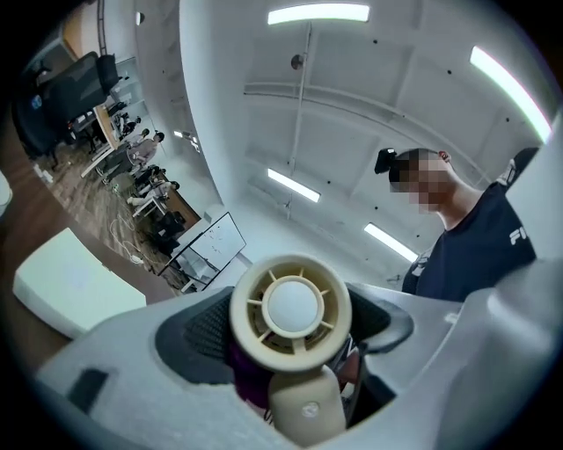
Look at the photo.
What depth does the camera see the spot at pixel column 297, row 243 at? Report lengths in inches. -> 134.2 inches
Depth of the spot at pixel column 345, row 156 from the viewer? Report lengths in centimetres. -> 213.8 centimetres
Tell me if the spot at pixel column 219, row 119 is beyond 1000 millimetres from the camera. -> Yes
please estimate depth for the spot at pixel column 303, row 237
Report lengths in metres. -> 3.493 metres
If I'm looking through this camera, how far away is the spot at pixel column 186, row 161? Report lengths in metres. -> 4.350 metres
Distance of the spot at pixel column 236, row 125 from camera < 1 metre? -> No
